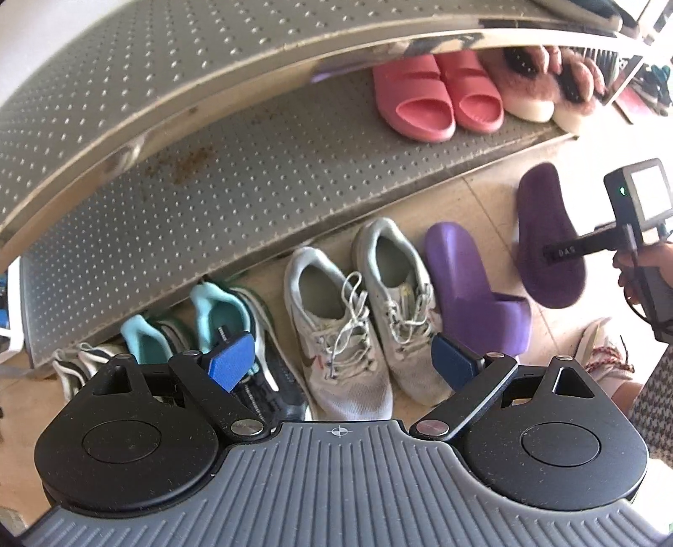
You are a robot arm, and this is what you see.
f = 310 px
Input: Tell me how much more distant the spot at x=116, y=110 is than the spot at x=243, y=414. (Unit: centimetres)
Output: 8.1 cm
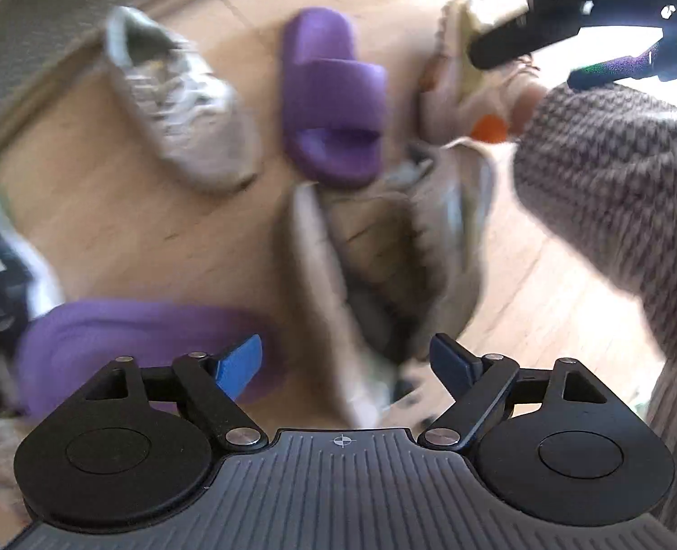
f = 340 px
Input: Tell me how much more distant the spot at x=366, y=396 is than the spot at x=84, y=327. (Unit: centimetres)
Output: 7.3 cm
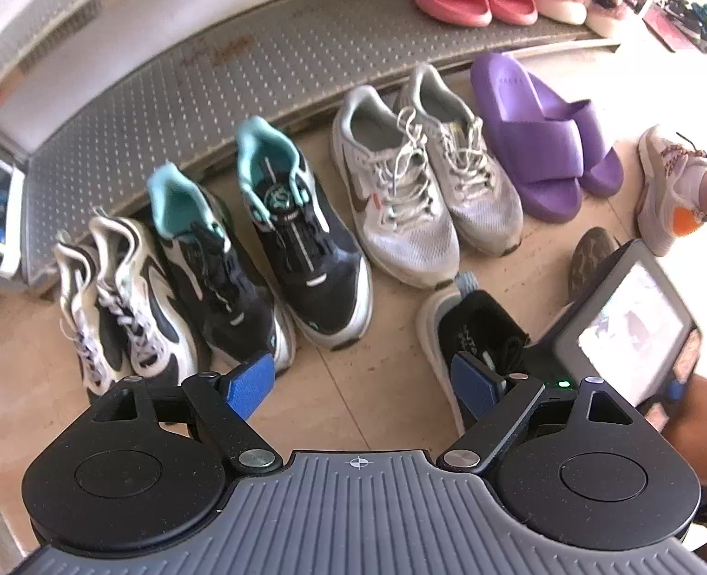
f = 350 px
Input: Tell me how much more distant the spot at x=498, y=264 is than the spot at x=173, y=405. (Unit: centimetres)
Output: 30.0 cm
